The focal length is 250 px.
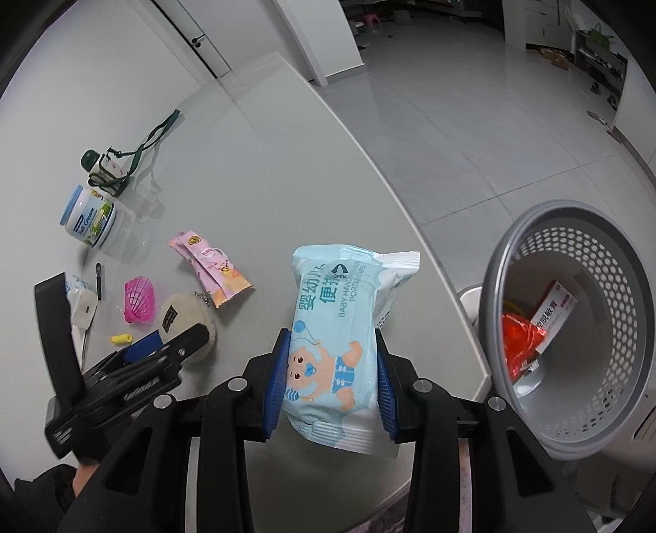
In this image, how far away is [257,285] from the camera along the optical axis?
23.2 centimetres

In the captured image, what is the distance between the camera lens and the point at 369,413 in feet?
0.288

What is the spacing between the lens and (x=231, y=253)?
0.260 metres

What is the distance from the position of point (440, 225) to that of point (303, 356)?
1.010 metres

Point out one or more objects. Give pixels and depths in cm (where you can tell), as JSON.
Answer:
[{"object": "table", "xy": [263, 197], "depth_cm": 27.6}, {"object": "red crumpled wrapper", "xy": [521, 345], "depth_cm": 25.0}, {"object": "pale blue wipes pack", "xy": [334, 349], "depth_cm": 10.0}, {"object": "red-and-white box", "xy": [554, 312]}, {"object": "grey perforated basket", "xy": [607, 263]}]

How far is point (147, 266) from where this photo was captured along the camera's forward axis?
1.066ft

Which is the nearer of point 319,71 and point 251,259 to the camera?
point 251,259

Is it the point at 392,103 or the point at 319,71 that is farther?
the point at 319,71

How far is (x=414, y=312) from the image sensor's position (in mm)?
178

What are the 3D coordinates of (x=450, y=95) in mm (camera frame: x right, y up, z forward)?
(823, 1254, 1226)

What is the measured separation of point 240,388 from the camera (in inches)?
2.92

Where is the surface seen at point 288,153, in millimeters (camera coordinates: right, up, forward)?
(-54, 162, 293)

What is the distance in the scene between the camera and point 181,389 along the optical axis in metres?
0.223

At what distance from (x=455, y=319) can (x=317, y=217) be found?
154 millimetres

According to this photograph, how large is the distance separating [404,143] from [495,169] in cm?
50.5

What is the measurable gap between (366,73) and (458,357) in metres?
2.371

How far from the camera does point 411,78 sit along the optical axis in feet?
4.628

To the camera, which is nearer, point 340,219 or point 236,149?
point 340,219
